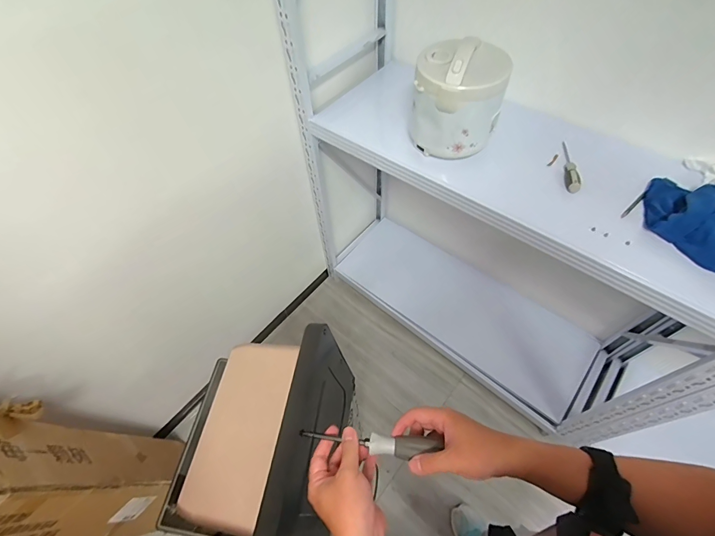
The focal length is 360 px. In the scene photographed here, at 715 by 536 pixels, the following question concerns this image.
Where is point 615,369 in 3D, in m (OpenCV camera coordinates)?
(1.030, 0.408, 1.434)

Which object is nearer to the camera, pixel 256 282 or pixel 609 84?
pixel 609 84

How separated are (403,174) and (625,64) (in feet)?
1.76

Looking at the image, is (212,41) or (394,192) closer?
(212,41)

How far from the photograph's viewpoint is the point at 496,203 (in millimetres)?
1216

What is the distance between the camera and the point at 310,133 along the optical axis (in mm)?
1112

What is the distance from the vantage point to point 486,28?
1.03 m

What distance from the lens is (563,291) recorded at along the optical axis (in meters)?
1.46

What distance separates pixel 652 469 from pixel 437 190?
677mm

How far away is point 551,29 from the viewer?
863mm

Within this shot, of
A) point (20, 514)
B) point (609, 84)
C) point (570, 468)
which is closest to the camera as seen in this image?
point (570, 468)

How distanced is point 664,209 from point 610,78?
35.1cm

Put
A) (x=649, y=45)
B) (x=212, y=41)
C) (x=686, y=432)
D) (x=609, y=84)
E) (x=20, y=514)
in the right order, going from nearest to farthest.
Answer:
1. (x=20, y=514)
2. (x=649, y=45)
3. (x=609, y=84)
4. (x=212, y=41)
5. (x=686, y=432)

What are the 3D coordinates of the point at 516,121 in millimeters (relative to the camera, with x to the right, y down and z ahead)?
(461, -426, 1048)

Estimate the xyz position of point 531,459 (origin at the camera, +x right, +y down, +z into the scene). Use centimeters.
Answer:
(19.5, 21.6, 40.0)

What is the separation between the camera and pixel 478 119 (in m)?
0.82

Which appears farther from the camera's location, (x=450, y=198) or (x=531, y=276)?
(x=531, y=276)

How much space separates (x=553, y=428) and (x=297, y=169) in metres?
1.41

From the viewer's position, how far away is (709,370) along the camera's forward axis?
2.397 feet

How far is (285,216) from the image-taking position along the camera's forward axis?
1610 millimetres

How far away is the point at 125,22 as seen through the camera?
101.9 cm

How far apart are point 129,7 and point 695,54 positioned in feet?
4.48

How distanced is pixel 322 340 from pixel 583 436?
1.17 metres
